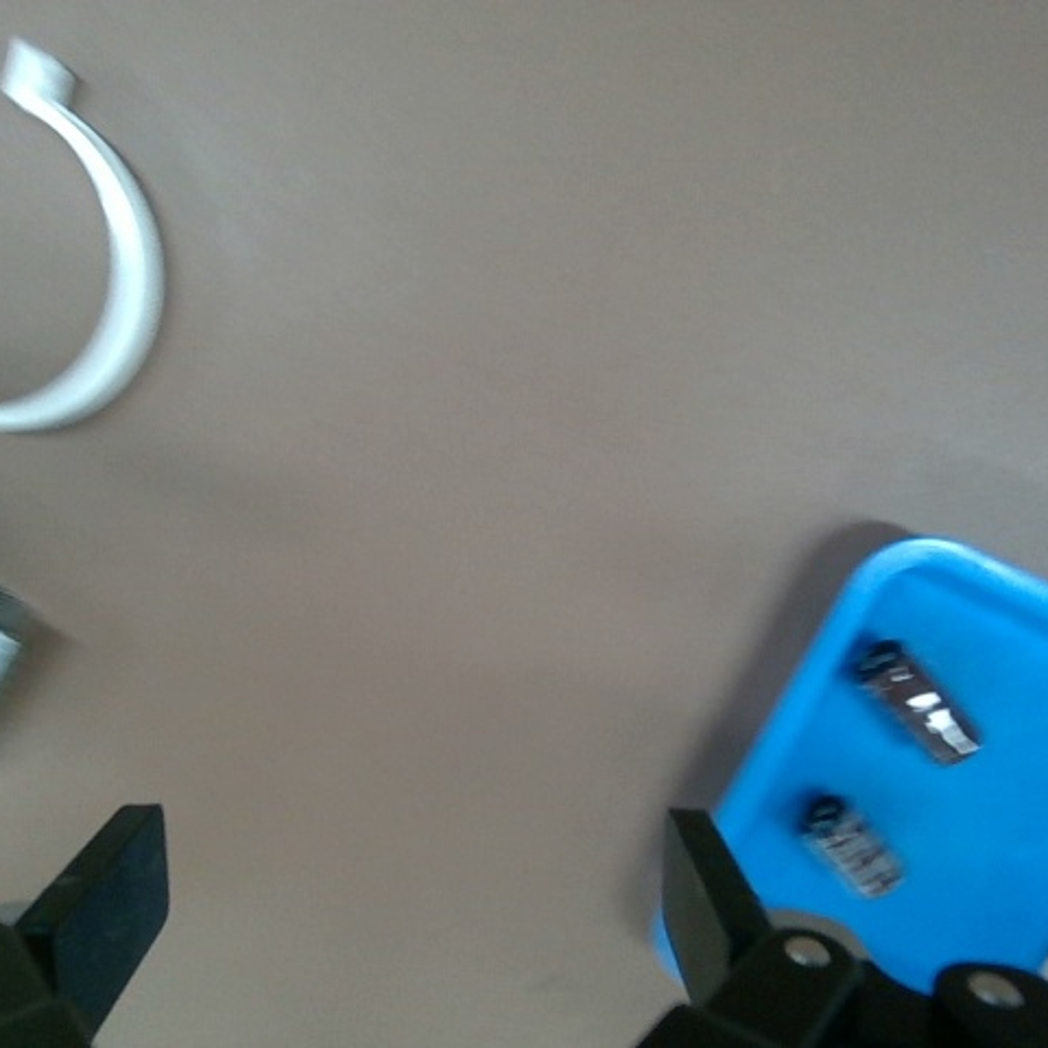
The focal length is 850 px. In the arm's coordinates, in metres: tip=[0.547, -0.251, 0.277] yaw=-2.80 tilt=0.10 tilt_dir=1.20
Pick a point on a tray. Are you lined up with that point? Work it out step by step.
Tray: pixel (1007, 656)
Going straight down, the gripper lands at: (481, 567)
Gap right in the image ~ 0.265 m
Gap up in the image ~ -0.048 m
Image right, in the arm's axes = (cos(yaw), sin(yaw)) = (cos(-2.80), sin(-2.80)) = (-0.942, -0.335)
Image up, in the arm's axes = (-sin(yaw), cos(yaw)) = (0.335, -0.942)
Move = gap right * image right + gap up * image up = 0.265 * (-0.942, -0.335) + (-0.048) * (0.335, -0.942) = (-0.266, -0.044) m
Goal = tip + move = (0.547, -0.251) + (-0.266, -0.044) = (0.281, -0.295) m
Length of the move = sqrt((-0.266)**2 + (-0.044)**2) = 0.270 m
Lined up (within 0.02 m)? 0.270 >= 0.02, so no
